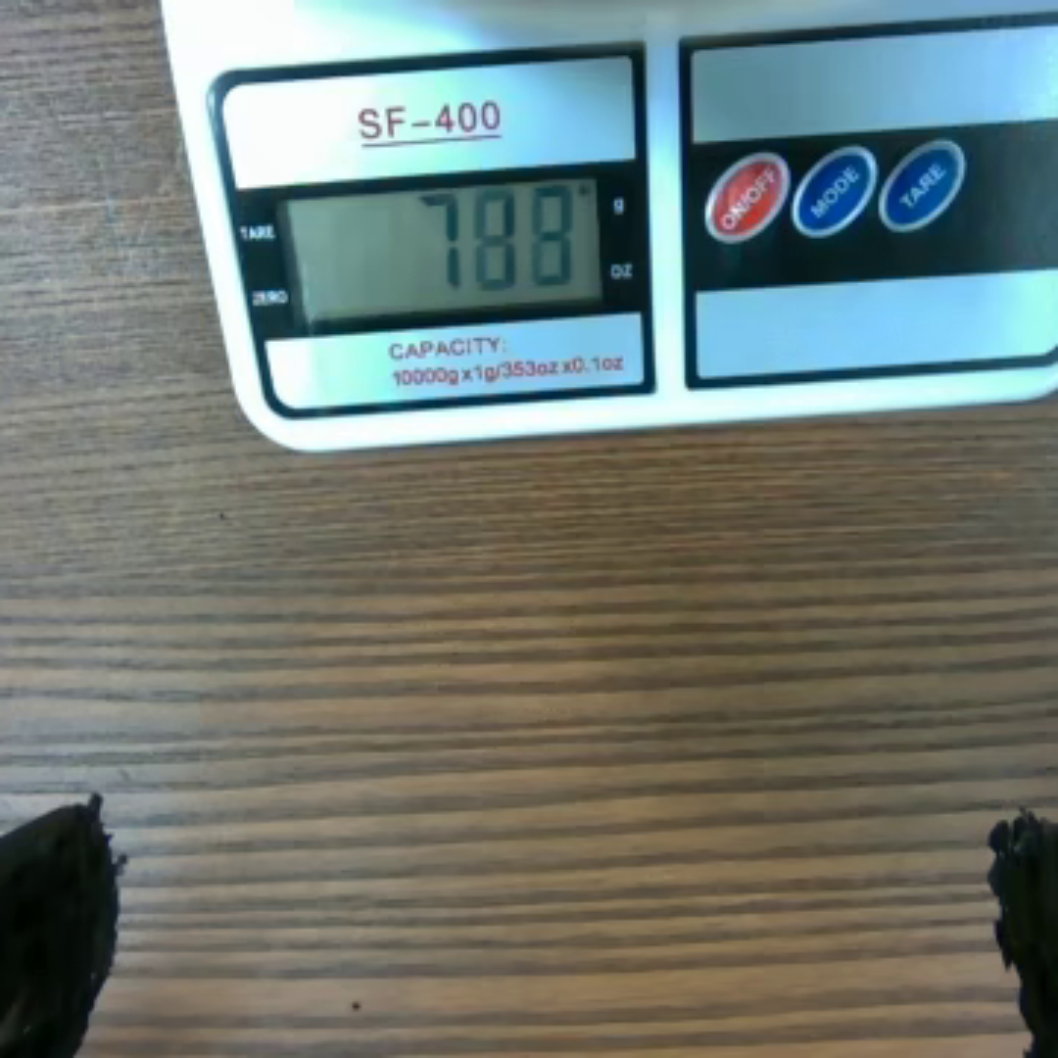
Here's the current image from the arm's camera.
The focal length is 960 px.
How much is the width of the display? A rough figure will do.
0.02 m wide.

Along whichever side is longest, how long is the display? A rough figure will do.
0.05 m.

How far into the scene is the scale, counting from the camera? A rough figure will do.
It's roughly 0.16 m from the lens.

